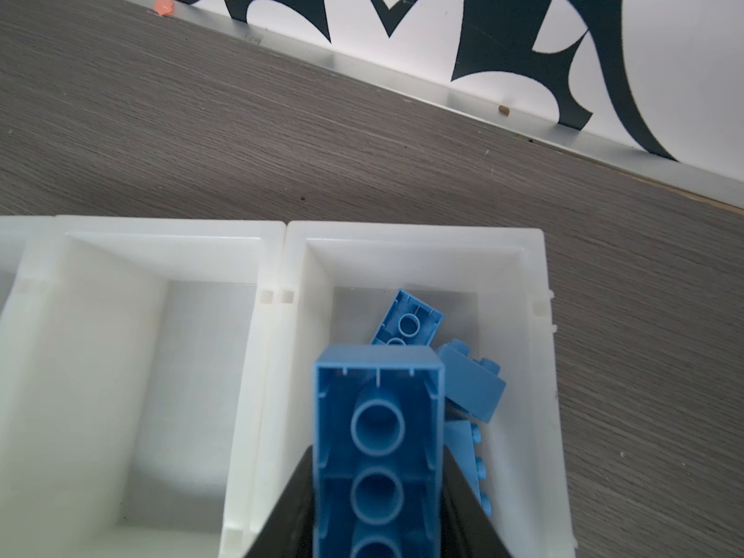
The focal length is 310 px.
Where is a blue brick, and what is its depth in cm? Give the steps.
Position in the image: (379, 390)
Edges: (313, 451), (442, 451)
Size in the image = 442 − 313 = 129 px
Actual size ≈ 3.1 cm
Depth = focal length × actual size / size in the image = 310 × 3.1 / 129 = 7.4 cm
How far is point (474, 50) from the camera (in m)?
0.253
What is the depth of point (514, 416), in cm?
14.0
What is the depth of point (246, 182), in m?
0.253
